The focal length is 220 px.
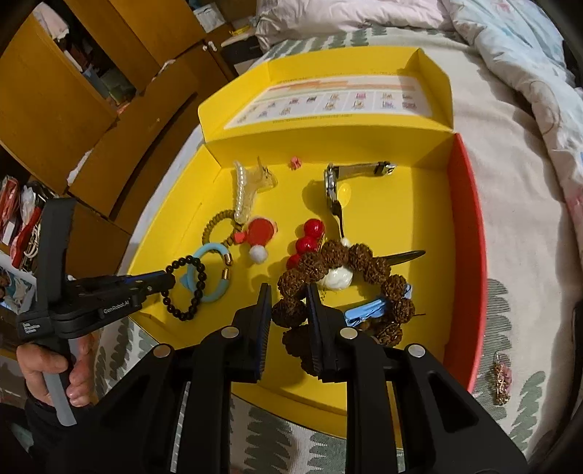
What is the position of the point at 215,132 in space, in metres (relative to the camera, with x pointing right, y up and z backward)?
(-0.108, 0.153, -0.303)

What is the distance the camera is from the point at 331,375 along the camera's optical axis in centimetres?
6.5

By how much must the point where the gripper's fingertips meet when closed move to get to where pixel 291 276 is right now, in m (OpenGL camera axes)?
(0.001, 0.011, -0.006)

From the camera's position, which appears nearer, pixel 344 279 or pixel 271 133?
pixel 344 279

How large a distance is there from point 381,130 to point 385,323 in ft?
0.58

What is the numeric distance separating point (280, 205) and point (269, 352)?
0.503 ft

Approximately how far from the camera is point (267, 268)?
0.21 m

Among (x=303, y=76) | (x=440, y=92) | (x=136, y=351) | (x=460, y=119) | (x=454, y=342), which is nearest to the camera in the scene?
(x=454, y=342)

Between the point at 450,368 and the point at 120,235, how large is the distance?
1252mm

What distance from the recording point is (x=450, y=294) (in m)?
0.14

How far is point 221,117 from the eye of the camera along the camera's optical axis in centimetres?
30.9

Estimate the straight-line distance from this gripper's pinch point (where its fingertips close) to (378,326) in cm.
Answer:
6.9

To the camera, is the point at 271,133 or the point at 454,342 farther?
the point at 271,133

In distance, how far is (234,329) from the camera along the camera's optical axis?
0.261ft

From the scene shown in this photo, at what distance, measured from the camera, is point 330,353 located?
0.231 ft

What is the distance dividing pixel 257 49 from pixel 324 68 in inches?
43.66

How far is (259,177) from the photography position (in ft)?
0.81

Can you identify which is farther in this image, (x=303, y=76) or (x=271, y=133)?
(x=303, y=76)

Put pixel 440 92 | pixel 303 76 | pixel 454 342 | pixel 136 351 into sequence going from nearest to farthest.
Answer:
pixel 454 342 → pixel 440 92 → pixel 136 351 → pixel 303 76

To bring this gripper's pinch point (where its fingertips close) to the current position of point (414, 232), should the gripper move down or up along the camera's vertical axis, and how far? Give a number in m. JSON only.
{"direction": "up", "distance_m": 0.038}

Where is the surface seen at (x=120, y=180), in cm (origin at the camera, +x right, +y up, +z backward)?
(-67.5, 21.6, -70.6)

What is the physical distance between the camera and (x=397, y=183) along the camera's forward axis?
0.691 feet

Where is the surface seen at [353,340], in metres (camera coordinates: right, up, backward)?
(0.024, -0.038, -0.073)

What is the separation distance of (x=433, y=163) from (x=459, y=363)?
19.6 centimetres

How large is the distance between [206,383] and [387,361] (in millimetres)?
61

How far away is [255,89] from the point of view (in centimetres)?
36.9

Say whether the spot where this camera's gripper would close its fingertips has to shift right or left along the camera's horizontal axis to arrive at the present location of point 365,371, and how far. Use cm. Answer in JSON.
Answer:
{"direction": "right", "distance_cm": 2.3}
